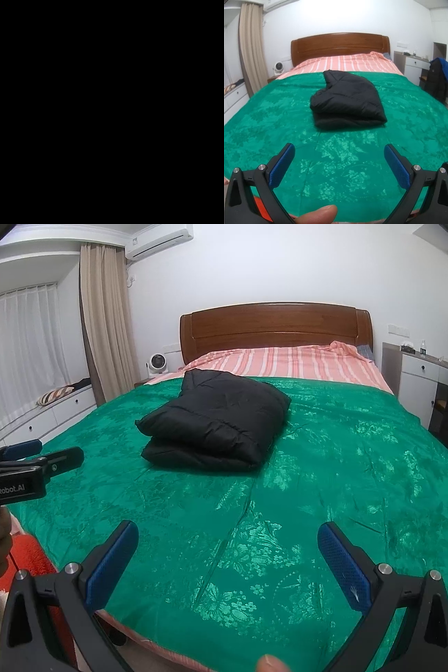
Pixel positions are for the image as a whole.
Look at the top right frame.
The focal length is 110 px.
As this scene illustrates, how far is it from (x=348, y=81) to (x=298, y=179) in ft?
1.34

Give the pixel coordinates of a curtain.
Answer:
[251,52]

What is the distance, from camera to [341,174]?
24.1 centimetres

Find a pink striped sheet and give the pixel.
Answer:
(345, 63)

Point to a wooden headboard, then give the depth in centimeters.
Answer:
[340, 46], 163.6 centimeters

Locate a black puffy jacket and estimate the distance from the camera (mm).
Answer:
[347,101], 349 mm

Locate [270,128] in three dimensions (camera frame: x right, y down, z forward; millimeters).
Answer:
(-288, 69, 399)

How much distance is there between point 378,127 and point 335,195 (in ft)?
0.91

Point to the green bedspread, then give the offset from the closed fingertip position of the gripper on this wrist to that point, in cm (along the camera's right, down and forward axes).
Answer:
(271, 129), offset (-28.3, 3.6, 26.1)

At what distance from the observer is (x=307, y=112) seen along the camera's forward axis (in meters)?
0.48

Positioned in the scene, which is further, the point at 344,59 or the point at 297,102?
the point at 344,59

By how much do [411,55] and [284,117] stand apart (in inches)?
90.91

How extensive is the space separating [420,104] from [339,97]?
0.50 meters

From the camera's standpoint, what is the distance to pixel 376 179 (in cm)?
21.6

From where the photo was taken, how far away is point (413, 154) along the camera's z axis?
25.2 centimetres

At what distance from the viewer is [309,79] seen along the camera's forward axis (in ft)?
3.08

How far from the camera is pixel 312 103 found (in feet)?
1.19

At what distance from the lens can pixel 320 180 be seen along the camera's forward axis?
0.23 meters

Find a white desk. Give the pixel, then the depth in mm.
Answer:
(414, 67), 1400 mm

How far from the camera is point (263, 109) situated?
53.5 centimetres

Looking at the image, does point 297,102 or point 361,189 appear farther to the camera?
point 297,102

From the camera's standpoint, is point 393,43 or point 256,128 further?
point 393,43

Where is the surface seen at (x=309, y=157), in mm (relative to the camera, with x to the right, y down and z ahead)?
(-81, 135, 289)
